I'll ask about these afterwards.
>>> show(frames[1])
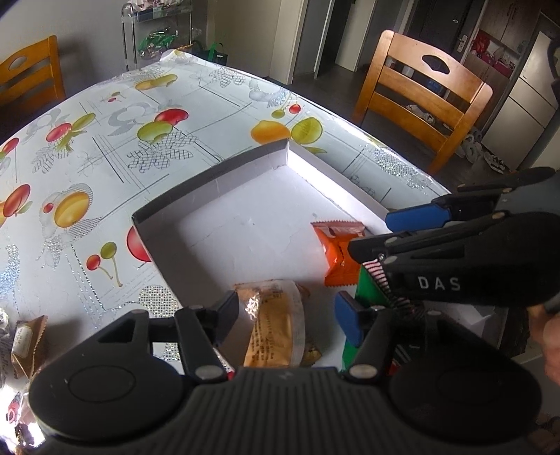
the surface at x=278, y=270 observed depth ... 22.7 centimetres.
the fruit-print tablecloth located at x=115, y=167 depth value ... 28.1 centimetres.
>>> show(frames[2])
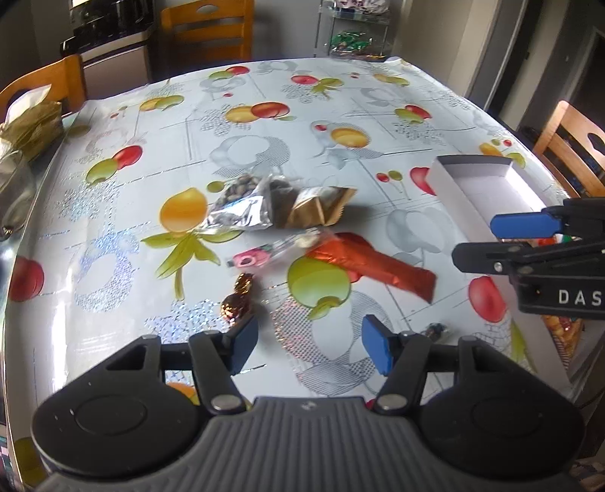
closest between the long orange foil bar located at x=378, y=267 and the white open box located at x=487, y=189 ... The long orange foil bar.
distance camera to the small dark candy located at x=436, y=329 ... 20.3 centimetres.
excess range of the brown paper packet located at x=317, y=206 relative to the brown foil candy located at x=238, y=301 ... 3.4 centimetres.
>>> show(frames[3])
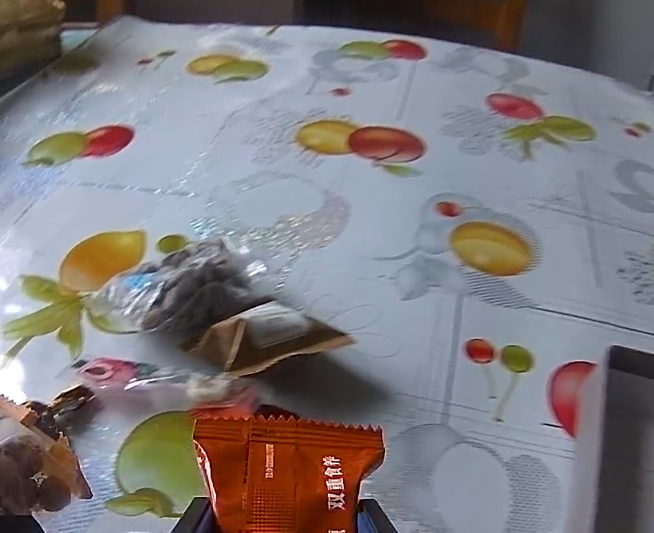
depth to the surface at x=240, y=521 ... 12.4 centimetres.
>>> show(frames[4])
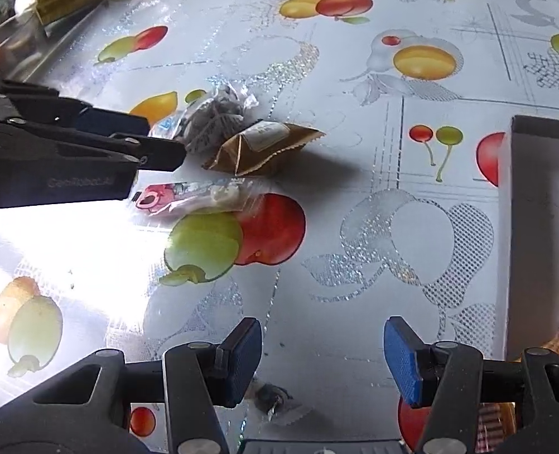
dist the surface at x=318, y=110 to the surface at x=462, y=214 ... 13.7 centimetres.
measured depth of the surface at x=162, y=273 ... 25.6 centimetres.
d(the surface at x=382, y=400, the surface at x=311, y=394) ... 3.6 centimetres.
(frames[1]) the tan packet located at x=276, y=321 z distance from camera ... 15.5 centimetres.
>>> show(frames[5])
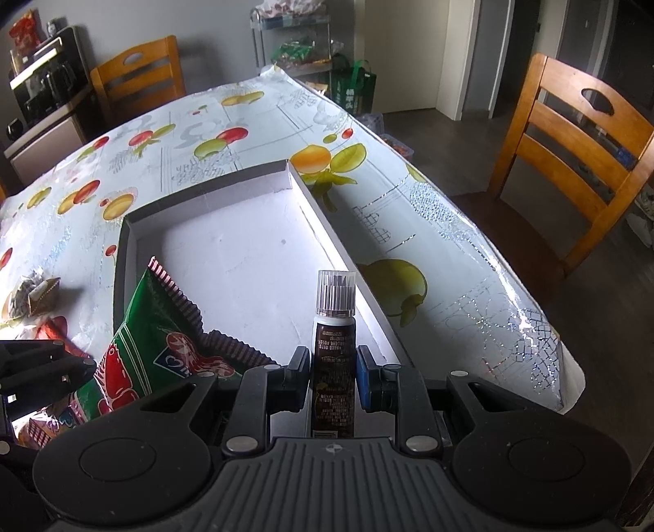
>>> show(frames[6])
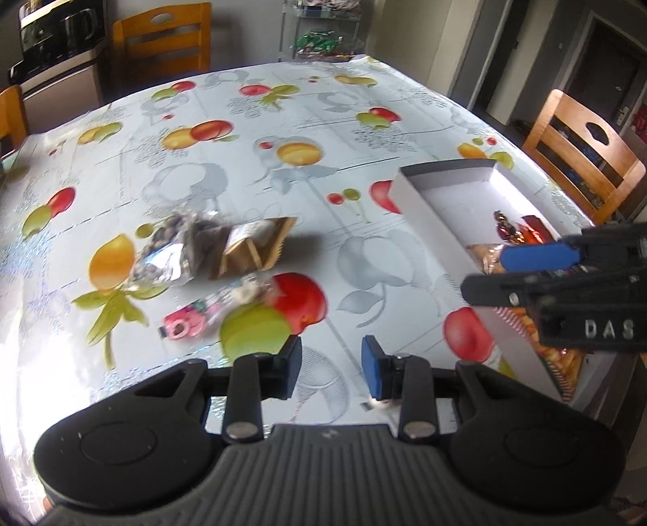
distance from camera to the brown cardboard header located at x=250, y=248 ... 21.4 centimetres.
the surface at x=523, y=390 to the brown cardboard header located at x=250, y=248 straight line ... 19.1 centimetres.
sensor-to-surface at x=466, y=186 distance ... 35.5 centimetres.
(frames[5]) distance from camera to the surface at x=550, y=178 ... 64.5 centimetres.
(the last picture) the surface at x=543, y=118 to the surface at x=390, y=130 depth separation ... 31.4 centimetres.
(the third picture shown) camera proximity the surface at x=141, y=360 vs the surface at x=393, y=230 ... The surface at x=141, y=360.
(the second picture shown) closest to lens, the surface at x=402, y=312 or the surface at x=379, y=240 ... The surface at x=402, y=312.
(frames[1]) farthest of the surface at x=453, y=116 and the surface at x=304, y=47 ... The surface at x=304, y=47.
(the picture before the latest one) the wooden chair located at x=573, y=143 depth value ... 54.4 centimetres.
